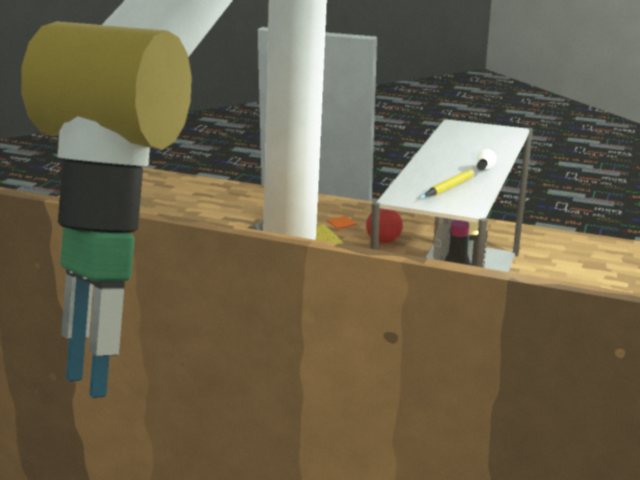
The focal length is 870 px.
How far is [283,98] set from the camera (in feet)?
4.00

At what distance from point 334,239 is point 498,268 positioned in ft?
1.13

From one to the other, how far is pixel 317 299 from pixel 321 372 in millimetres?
104

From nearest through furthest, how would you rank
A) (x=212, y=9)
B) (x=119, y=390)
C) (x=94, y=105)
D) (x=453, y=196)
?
(x=94, y=105) < (x=212, y=9) < (x=119, y=390) < (x=453, y=196)

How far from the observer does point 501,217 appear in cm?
368.0

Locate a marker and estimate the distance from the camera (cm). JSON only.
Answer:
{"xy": [449, 183], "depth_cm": 143.1}

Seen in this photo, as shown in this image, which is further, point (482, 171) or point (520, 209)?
point (520, 209)

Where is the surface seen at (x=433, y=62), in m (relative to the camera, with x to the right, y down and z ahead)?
(0.746, -1.167, 5.726)

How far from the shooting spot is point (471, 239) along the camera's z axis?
168.2 centimetres

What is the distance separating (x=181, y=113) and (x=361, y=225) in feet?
3.92

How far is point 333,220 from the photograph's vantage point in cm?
200.5

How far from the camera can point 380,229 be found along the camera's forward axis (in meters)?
1.86

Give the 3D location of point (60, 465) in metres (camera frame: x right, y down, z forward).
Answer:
(-0.402, 0.349, 1.349)

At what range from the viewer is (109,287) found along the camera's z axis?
777mm

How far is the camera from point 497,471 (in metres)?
1.06

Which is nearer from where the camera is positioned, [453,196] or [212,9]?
[212,9]

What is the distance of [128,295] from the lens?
1158mm

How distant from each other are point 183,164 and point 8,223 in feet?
10.12
